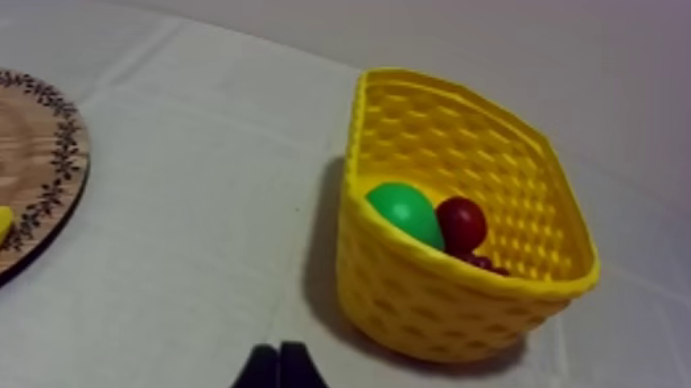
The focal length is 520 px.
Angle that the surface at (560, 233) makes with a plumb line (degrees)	5 deg
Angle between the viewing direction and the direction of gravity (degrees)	52 deg
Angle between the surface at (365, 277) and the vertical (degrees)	11 deg
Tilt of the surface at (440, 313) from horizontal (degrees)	83 deg
